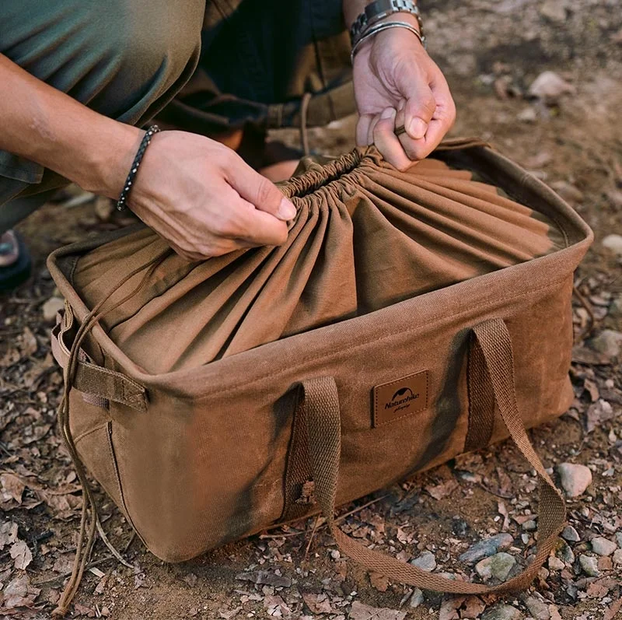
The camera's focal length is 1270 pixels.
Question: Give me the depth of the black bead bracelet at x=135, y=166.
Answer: 86.1 centimeters

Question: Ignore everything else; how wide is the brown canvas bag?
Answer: 38.2 centimeters

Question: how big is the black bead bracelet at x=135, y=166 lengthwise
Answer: 6.2 centimeters

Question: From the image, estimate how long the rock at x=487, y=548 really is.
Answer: 4.1 centimeters

